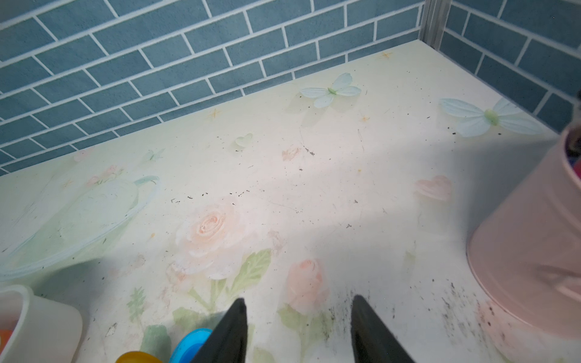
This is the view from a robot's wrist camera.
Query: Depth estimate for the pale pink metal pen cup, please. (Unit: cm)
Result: 13.0 cm
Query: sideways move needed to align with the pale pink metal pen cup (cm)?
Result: 14.7 cm to the right
